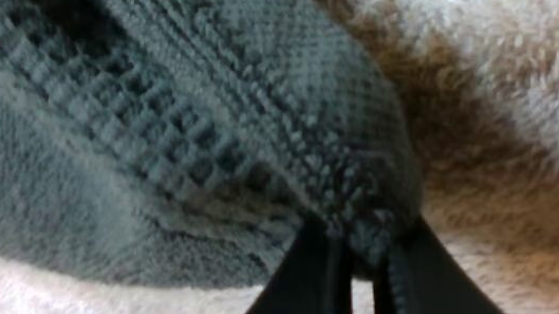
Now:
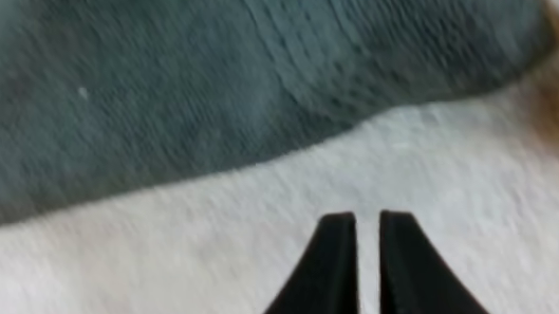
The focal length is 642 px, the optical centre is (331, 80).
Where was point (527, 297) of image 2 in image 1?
out of view
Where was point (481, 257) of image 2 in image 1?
out of view
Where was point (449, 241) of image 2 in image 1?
out of view
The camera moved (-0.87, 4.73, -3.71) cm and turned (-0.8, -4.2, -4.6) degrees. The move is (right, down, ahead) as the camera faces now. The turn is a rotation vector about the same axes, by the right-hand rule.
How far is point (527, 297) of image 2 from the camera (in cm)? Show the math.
In image 1: out of view, so can't triangulate
Depth by eye ≈ 17.7 cm
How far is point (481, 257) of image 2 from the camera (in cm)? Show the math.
In image 1: out of view, so can't triangulate
Depth by eye ≈ 18.2 cm
